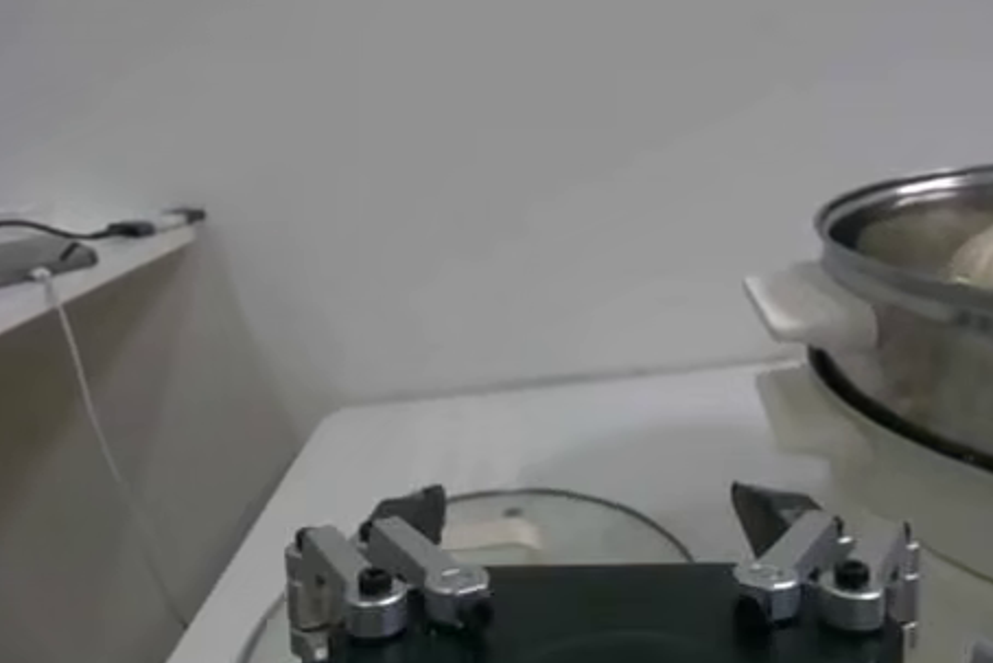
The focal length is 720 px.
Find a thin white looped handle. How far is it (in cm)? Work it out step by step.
Pixel: (812, 311)
Edges: (764, 324), (857, 299)
Apparent size = √((857 − 764)² + (324 − 299)²) = 96 px
Physical size ≈ 4.2 cm
Depth = focal length × physical size / apparent size = 720 × 4.2 / 96 = 31.5 cm
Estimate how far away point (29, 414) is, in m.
0.790
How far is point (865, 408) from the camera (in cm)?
33.3
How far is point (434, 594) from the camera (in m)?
0.157
